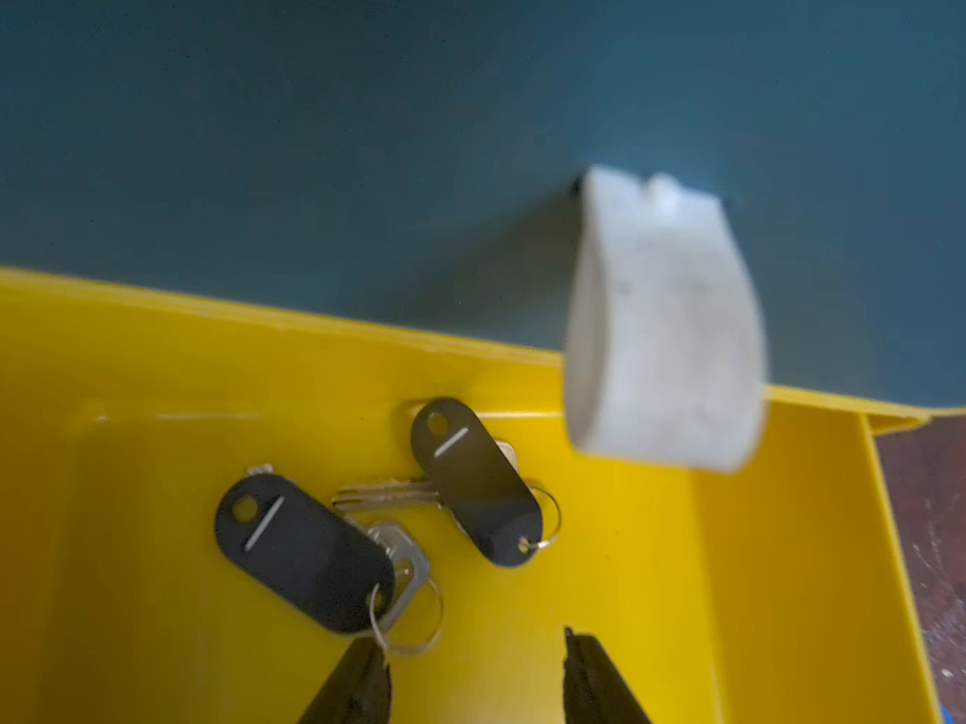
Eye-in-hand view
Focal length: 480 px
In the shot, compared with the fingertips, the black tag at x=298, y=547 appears higher.
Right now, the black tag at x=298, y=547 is 2.1 in from the gripper tips.
